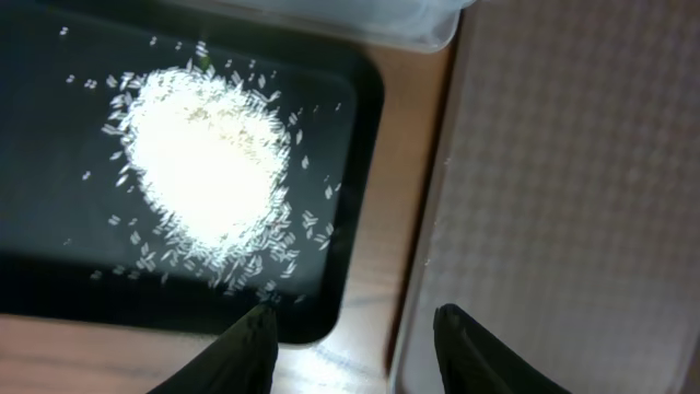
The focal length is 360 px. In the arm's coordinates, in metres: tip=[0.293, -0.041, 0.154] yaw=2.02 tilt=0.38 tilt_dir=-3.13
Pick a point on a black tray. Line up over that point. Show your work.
Black tray: at (61, 244)
Going straight down, the gripper lands at: (312, 219)
Gap right in the image ~ -0.164 m
Gap up in the image ~ -0.013 m
Image right, in the arm's axes = (cos(yaw), sin(yaw)) = (cos(2.02), sin(2.02)) = (-0.434, 0.901)
Image up, in the arm's axes = (-sin(yaw), cos(yaw)) = (-0.901, -0.434)
Move = gap right * image right + gap up * image up = -0.164 * (-0.434, 0.901) + (-0.013) * (-0.901, -0.434) = (0.083, -0.142) m
New position = tip + move = (0.293, -0.041) + (0.083, -0.142) = (0.376, -0.183) m
Distance to move = sqrt(0.083**2 + (-0.142)**2) = 0.164 m
Lined up to begin with (within 0.02 m)? 0.164 >= 0.02, so no
